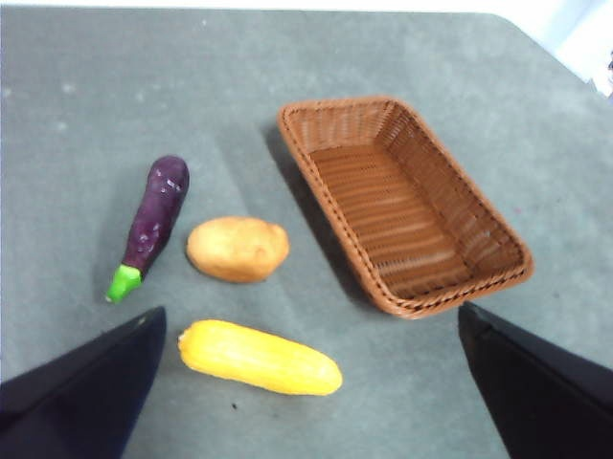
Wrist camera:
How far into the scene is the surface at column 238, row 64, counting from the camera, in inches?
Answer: 26.0
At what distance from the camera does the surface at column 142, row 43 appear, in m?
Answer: 0.632
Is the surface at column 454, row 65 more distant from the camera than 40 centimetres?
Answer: Yes
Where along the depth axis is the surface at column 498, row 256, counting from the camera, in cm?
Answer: 47.3
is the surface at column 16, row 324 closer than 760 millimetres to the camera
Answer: Yes
